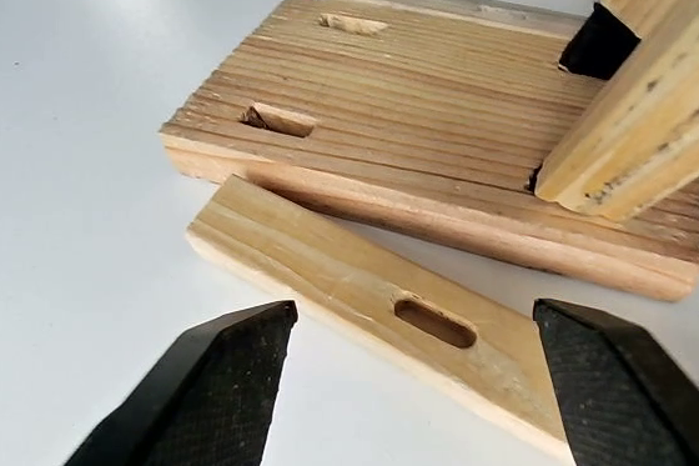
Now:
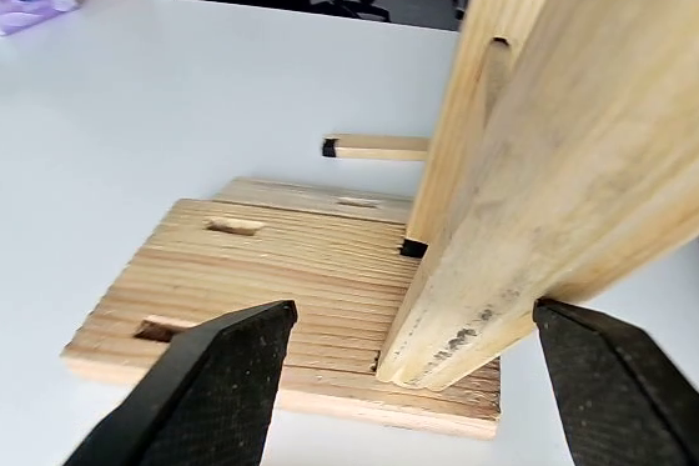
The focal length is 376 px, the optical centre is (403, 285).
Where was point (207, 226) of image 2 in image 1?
[322, 23]
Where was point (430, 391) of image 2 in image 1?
[606, 220]
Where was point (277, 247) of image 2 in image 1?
[403, 50]
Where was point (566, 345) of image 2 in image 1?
on the gripper
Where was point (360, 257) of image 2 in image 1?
[506, 68]
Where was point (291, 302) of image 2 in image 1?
on the gripper
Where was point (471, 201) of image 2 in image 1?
moved
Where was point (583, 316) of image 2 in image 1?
on the gripper
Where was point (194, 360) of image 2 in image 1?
on the gripper
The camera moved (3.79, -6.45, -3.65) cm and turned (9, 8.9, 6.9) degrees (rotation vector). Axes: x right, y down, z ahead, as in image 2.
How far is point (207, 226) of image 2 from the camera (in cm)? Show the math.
In image 1: (322, 23)
Lens distortion: small
With the camera's turn undone = (322, 23) rotated by (-9, -8.9, -6.9) degrees = (242, 106)
Parallax in y = 106 - 226 = -120 px
Pixels from centre = 106 - 285 = -179 px
Depth = (focal length × move down - pixels from centre × move ahead) / parallax = (376 × (-6.45) - (-179) × (-3.65)) / (-120) = (-2425.2 - 653.35) / (-120) = -3078.55 / (-120) = 25.7 cm
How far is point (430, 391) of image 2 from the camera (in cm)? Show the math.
In image 1: (606, 220)
Lens distortion: small
With the camera's turn undone = (606, 220) rotated by (-9, -8.9, -6.9) degrees = (528, 263)
Parallax in y = 263 - 391 = -128 px
Pixels from centre = 263 - 285 = -22 px
Depth = (focal length × move down - pixels from centre × move ahead) / parallax = (376 × (-6.45) - (-22) × (-3.65)) / (-128) = (-2425.2 - 80.3) / (-128) = -2505.5 / (-128) = 19.6 cm
